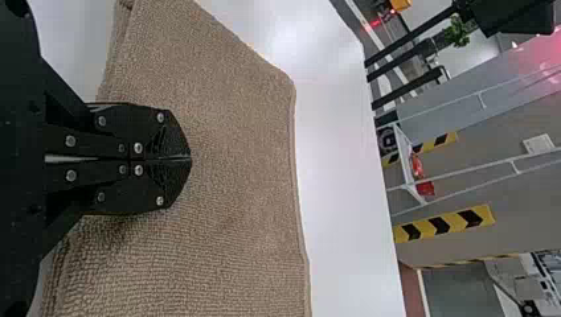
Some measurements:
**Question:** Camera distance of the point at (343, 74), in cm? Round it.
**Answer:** 56 cm

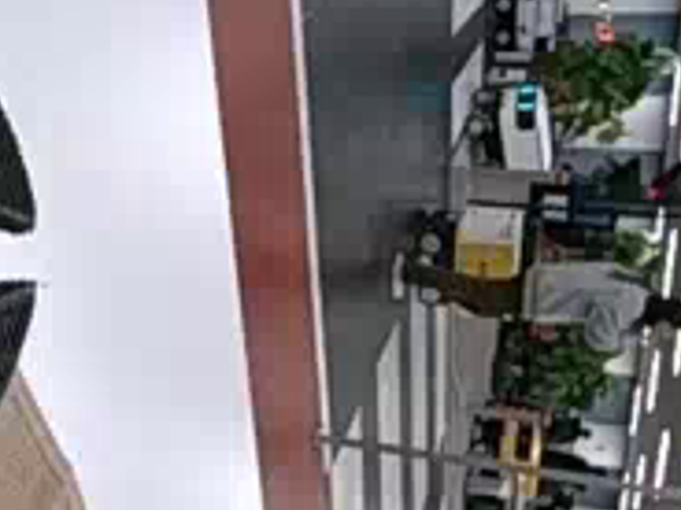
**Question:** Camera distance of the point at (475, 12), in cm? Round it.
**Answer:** 738 cm

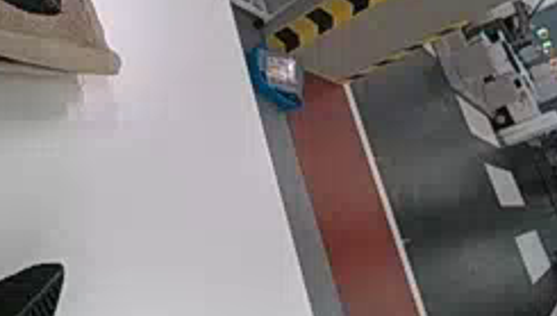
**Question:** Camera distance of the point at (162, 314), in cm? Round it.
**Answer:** 31 cm

